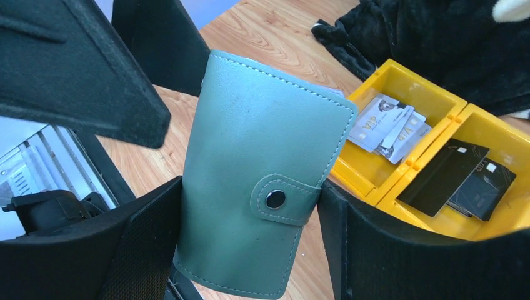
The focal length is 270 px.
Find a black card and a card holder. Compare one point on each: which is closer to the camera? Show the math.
Black card: pixel (437, 182), depth ≈ 35.2 cm
Card holder: pixel (273, 122), depth ≈ 11.0 cm
Compare the depths: 11.0 < 35.2
Closer to the camera: card holder
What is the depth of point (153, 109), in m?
0.079
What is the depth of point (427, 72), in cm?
38.7
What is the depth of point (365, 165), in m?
0.403
